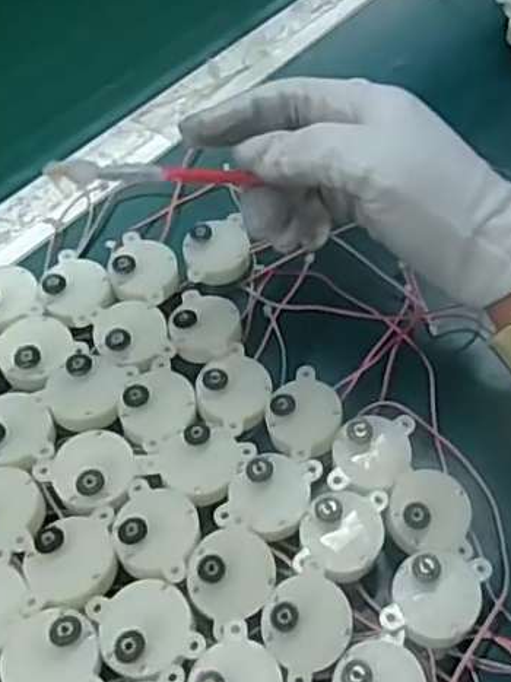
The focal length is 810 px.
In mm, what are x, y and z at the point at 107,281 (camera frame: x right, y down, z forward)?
(-69, -29, 390)

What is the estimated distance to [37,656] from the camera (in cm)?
29.8

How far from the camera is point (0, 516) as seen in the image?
0.329 meters

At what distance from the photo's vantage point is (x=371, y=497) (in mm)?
323

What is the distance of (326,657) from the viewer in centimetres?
29.4

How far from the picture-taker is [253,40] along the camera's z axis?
21.02 inches

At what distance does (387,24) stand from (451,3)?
0.057 meters

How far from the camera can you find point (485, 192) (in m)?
0.305

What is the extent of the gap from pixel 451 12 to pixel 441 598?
421mm

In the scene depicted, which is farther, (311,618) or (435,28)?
(435,28)

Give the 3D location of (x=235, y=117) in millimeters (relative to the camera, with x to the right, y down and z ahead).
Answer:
(-8, -88, 317)

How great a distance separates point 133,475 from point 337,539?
0.280 feet

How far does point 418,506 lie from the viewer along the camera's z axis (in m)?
0.312

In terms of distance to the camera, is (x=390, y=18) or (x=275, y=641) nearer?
(x=275, y=641)

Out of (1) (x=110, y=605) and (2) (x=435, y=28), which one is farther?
(2) (x=435, y=28)

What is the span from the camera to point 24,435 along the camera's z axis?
34.7 cm

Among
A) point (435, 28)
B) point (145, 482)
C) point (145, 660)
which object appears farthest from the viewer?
point (435, 28)

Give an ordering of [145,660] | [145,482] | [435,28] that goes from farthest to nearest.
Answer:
[435,28], [145,482], [145,660]

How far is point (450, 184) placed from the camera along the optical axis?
300 millimetres

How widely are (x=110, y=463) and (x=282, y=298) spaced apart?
12.0cm

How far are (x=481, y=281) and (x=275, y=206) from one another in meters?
0.088

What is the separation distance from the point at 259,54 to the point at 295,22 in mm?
43

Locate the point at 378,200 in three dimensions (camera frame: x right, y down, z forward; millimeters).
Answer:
(46, -53, 298)
